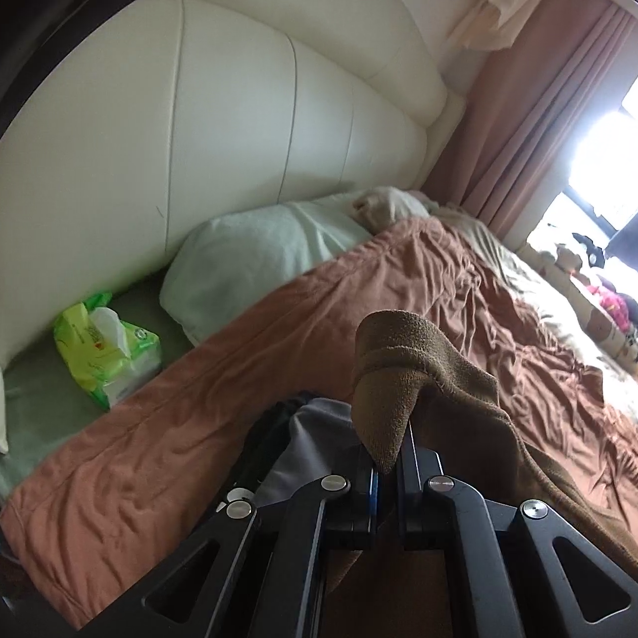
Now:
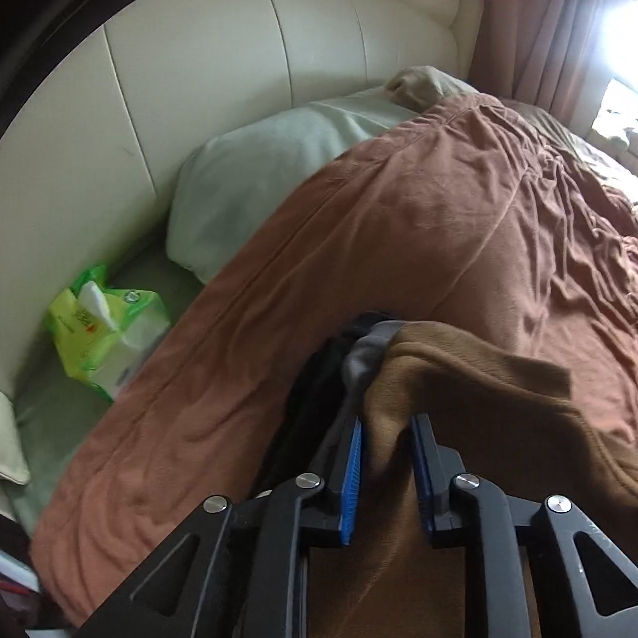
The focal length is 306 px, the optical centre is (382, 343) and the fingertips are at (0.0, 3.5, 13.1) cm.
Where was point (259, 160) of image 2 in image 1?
[250, 255]
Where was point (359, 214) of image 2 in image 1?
[313, 323]
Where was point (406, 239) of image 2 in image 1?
[339, 346]
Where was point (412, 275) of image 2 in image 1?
[338, 372]
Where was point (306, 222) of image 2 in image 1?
[277, 319]
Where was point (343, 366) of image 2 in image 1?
[290, 421]
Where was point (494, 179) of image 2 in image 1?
[410, 305]
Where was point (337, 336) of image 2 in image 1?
[285, 402]
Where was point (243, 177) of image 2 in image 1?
[237, 265]
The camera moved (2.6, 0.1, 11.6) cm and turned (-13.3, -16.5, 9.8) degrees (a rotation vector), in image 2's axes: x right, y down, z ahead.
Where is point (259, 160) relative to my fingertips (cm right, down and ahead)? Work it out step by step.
Same point in image 1: (250, 255)
Lens distortion: too large to triangulate
Depth by eye: about 22.2 cm
Right of the camera: about -11.0 cm
Down from the camera: about -16.4 cm
Offset = (right, down, depth) - fingertips = (-11.0, -16.4, 22.2) - (0.0, 3.5, 13.1) = (-11.0, -19.9, 9.1) cm
Between the fingers? no
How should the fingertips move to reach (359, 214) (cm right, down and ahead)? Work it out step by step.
Same point in image 1: (313, 323)
Lens distortion: too large to triangulate
Depth by eye: about 20.7 cm
Right of the camera: about -1.7 cm
Down from the camera: about -9.3 cm
Offset = (right, down, depth) - fingertips = (-1.7, -9.3, 20.7) - (0.0, 3.5, 13.1) = (-1.7, -12.8, 7.6) cm
Between the fingers? no
